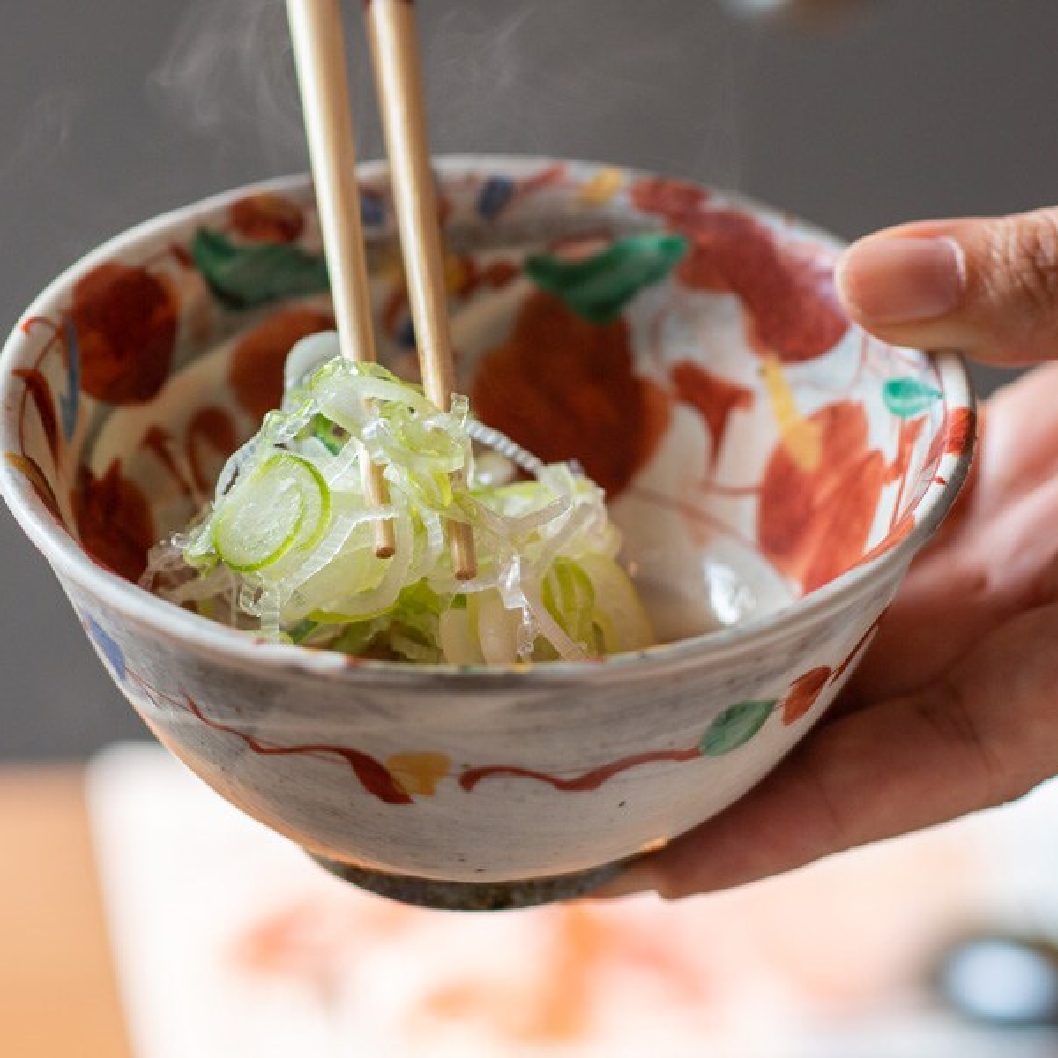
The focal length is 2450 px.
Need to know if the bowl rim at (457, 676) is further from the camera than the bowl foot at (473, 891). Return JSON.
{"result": false}
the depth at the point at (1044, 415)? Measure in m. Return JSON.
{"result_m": 0.436}
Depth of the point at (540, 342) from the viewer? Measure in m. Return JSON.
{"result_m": 0.392}
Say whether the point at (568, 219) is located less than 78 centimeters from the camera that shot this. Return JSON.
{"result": true}
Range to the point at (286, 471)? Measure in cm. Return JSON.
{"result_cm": 31.9}
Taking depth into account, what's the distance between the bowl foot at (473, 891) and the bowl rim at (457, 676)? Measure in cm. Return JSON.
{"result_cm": 6.6}
